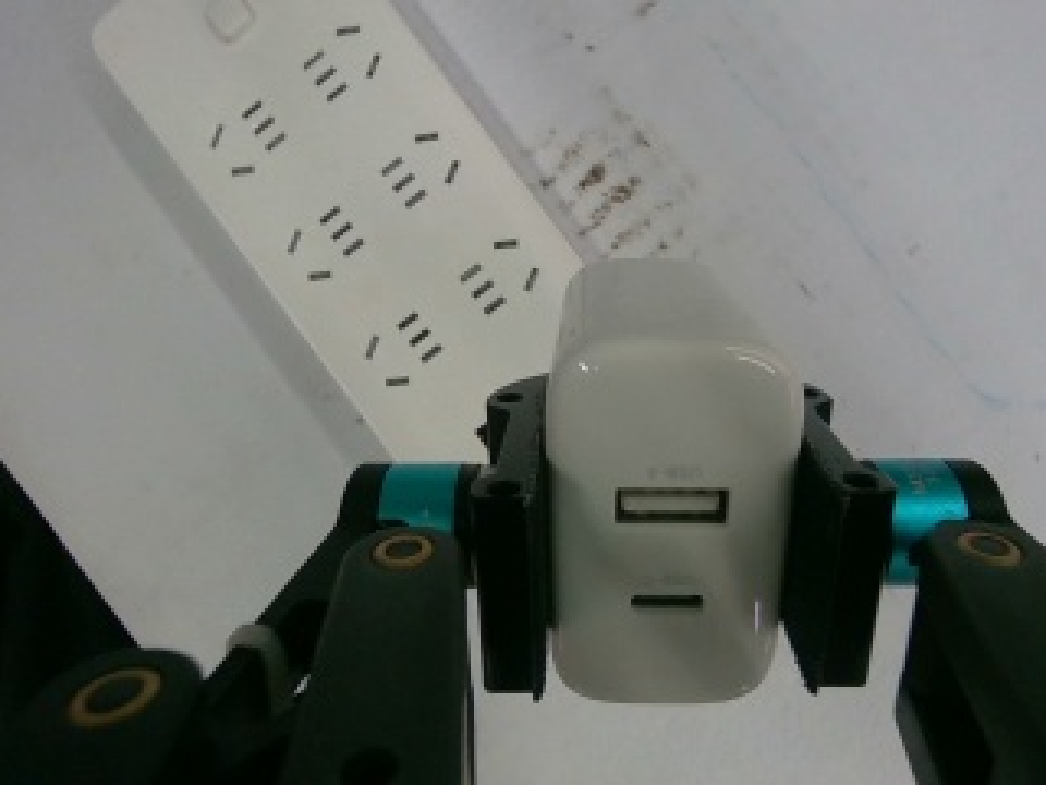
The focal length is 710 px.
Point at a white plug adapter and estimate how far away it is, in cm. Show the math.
Location: (671, 397)
Endpoints: (550, 482), (792, 482)
Size in pixels = 792 - 550 = 242 px
Real size: about 3.0 cm
Distance = focal length * real size / size in pixels = 710 * 3.0 / 242 = 8.8 cm
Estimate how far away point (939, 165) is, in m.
0.241
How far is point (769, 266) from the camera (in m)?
0.245
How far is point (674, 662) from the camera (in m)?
0.094
